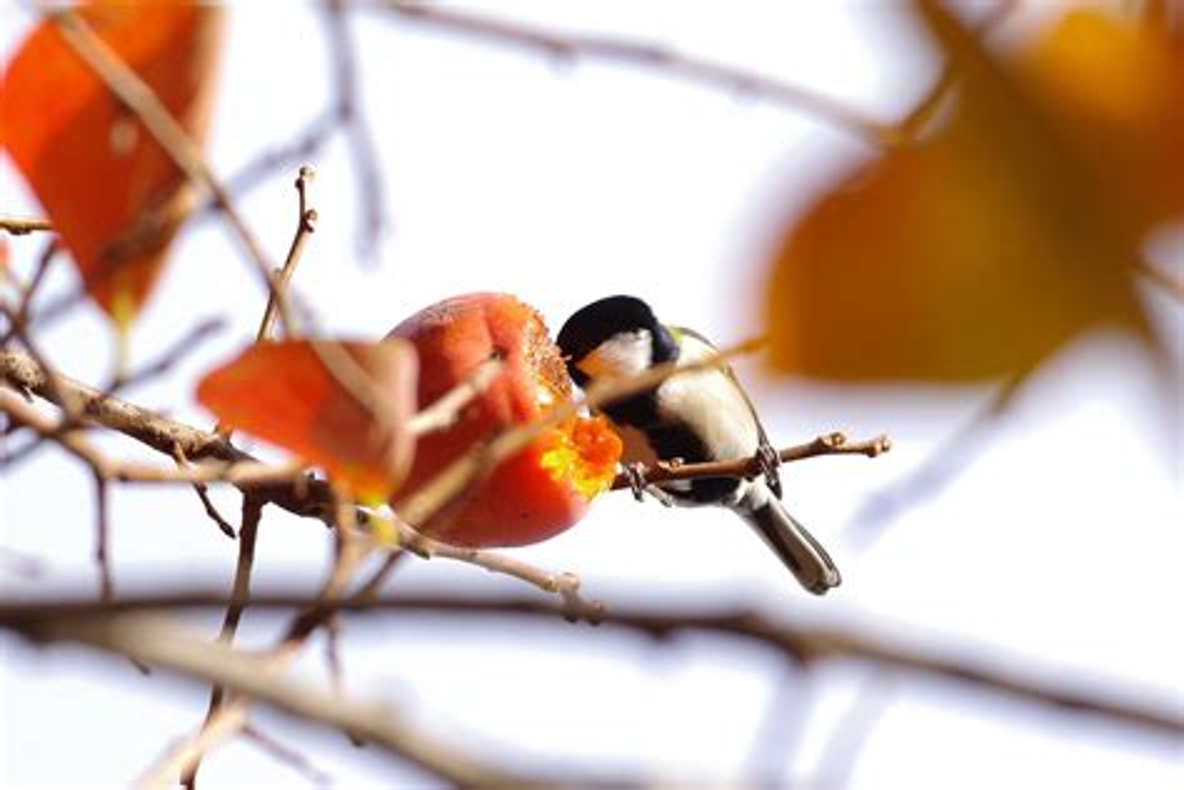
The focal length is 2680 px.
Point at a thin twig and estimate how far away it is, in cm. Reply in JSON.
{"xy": [755, 463], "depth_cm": 89.4}
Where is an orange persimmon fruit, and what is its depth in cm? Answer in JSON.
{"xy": [498, 408], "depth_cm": 84.5}
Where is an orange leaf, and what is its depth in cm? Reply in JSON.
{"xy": [325, 406], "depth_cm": 73.9}
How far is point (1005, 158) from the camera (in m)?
0.563
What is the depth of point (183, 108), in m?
0.723
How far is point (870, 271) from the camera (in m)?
0.573
